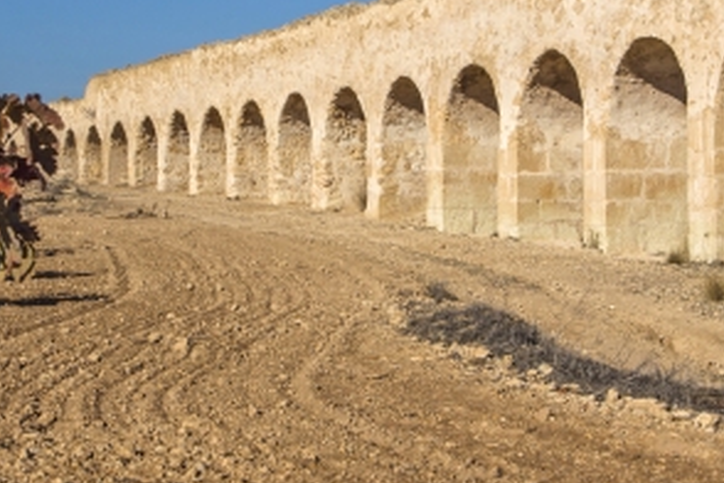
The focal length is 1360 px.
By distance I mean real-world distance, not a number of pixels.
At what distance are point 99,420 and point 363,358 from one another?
197 centimetres

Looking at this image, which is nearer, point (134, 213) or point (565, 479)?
point (565, 479)

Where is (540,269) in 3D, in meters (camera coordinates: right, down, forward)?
(1.71, 0.27, 13.02)

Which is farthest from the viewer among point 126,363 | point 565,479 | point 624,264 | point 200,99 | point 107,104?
point 107,104

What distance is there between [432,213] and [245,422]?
13.3m

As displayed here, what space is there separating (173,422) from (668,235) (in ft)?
34.9

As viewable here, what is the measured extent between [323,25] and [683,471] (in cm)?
1801

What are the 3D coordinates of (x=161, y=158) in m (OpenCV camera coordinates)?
(-4.79, -1.97, 32.29)

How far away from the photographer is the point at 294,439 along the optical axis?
5853 mm

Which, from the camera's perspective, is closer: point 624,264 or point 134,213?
point 624,264

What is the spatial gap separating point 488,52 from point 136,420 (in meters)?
12.4

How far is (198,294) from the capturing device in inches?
401

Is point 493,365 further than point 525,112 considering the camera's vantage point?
No

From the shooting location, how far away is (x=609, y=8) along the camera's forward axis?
15.2 meters

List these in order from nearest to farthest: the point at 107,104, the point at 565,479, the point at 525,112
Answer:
the point at 565,479 → the point at 525,112 → the point at 107,104

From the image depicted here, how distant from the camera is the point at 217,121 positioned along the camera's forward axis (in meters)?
29.5

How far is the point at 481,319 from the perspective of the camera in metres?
8.74

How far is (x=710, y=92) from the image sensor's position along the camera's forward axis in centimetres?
1370

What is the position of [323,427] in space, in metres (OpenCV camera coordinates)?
(-0.17, 0.83, 6.09)

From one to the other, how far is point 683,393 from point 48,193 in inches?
792

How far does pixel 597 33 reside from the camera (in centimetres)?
1551

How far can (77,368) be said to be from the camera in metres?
7.26

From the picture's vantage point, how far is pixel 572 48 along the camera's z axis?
630 inches
